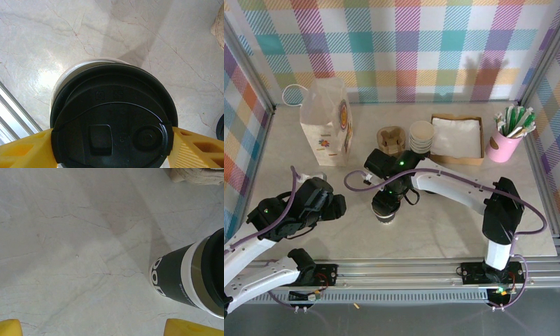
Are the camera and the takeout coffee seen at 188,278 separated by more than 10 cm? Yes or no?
yes
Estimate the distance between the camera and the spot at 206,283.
19.9 cm
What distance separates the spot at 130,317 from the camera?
29.6 cm
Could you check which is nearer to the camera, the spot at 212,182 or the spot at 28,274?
the spot at 28,274
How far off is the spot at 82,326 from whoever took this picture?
27.4 cm
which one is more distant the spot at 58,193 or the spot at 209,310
the spot at 58,193
